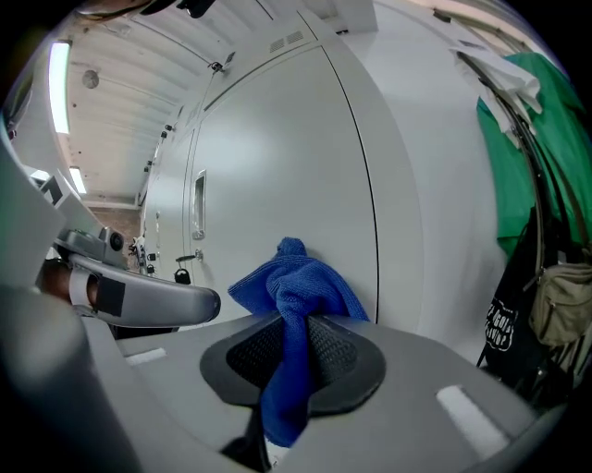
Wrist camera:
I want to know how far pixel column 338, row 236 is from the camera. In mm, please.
98 millimeters.
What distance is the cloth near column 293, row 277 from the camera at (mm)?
101 millimeters.
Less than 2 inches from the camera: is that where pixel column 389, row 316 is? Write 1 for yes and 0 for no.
0
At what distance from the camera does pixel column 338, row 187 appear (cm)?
9.7 centimeters.
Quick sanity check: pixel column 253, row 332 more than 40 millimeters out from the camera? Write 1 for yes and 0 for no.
1
